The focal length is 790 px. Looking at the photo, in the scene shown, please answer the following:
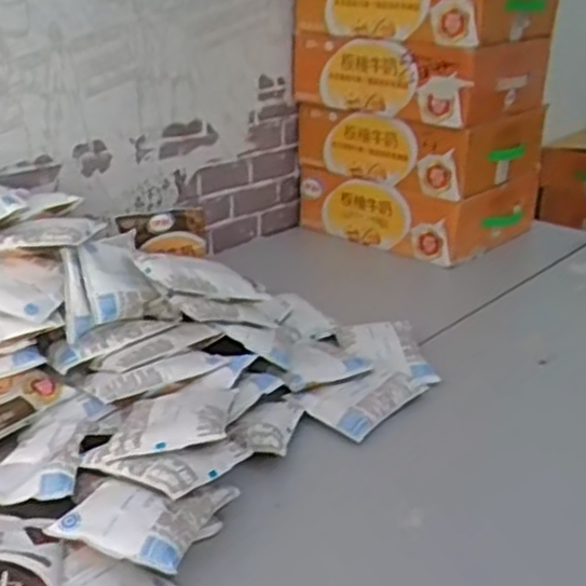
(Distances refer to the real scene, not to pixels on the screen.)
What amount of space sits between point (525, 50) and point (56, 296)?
0.797 meters

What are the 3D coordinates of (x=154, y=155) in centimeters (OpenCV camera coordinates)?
(-19.3, -19.2, 109.8)

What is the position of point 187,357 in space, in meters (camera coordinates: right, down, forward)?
(-0.103, 0.063, 0.761)

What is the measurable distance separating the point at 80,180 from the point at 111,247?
8.94 inches

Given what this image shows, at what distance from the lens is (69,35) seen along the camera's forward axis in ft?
3.088

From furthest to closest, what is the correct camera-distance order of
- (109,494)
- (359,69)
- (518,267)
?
(518,267)
(359,69)
(109,494)

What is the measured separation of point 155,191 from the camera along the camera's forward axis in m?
1.120

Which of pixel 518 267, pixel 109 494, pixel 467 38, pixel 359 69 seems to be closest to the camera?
pixel 109 494

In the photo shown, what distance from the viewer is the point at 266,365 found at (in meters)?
0.826

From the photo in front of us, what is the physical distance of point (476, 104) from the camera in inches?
44.60

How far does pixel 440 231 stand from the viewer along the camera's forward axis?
1.187 meters

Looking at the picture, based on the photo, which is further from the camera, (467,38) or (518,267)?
(518,267)

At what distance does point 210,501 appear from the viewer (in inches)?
24.19

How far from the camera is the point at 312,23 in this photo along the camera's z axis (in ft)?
3.968

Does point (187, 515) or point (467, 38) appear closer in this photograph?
point (187, 515)

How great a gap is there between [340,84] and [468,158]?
0.230 metres

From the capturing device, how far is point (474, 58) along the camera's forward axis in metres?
1.082

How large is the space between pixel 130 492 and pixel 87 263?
286mm

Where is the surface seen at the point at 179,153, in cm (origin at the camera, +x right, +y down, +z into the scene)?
(-16.4, -20.2, 113.7)

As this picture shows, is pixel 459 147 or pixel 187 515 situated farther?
pixel 459 147

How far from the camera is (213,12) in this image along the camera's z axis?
111.2cm

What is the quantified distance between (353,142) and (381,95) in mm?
93

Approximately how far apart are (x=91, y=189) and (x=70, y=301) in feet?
0.980
